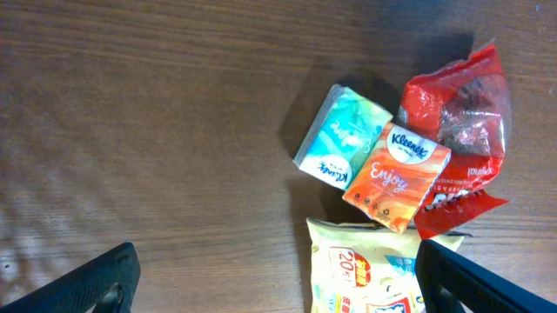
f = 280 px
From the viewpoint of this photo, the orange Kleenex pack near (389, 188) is 22 centimeters away.
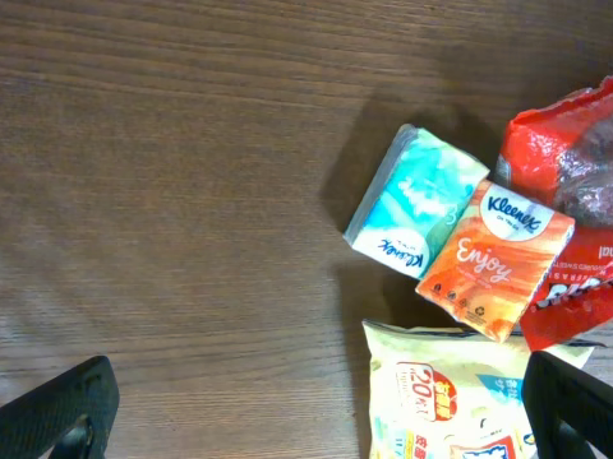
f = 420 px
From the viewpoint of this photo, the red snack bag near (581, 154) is 22 centimeters away.
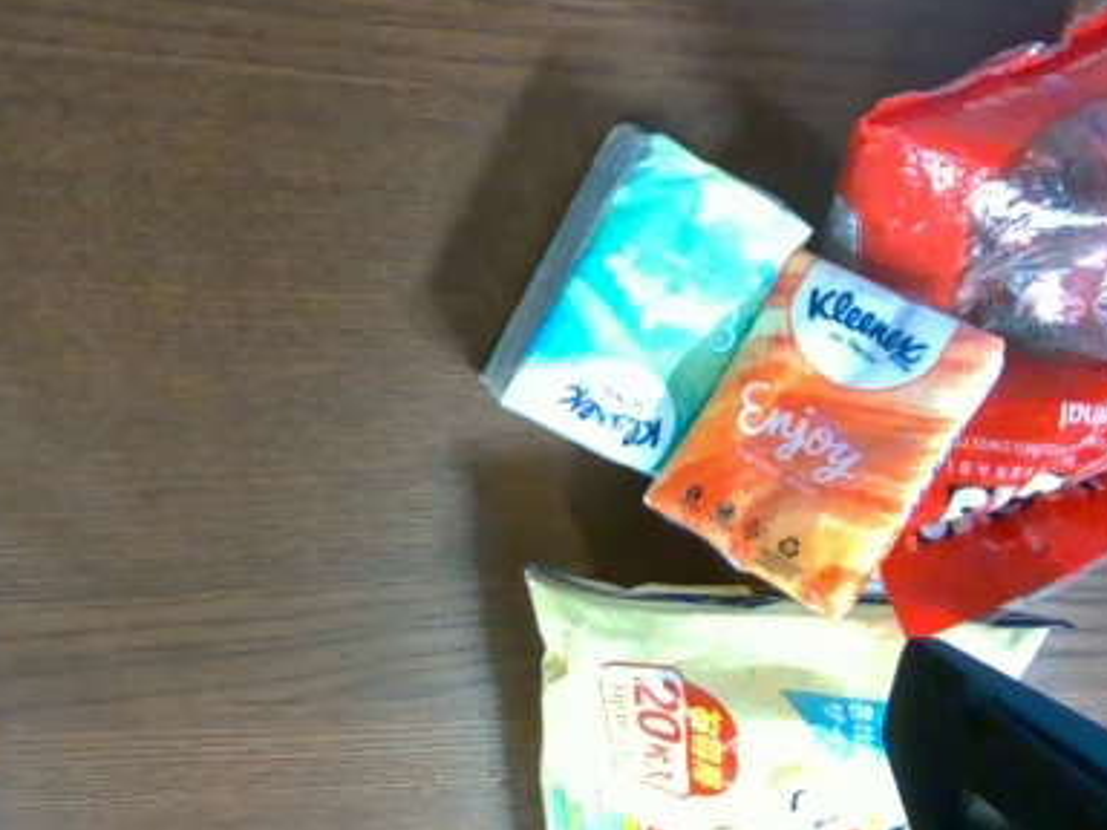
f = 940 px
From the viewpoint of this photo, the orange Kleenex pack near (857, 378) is 22 centimeters away.
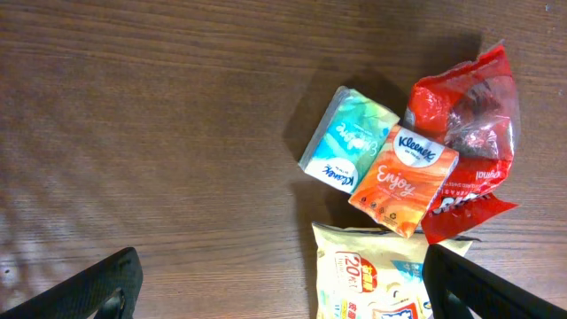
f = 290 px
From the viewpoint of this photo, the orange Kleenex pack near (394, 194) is 22 centimeters away.
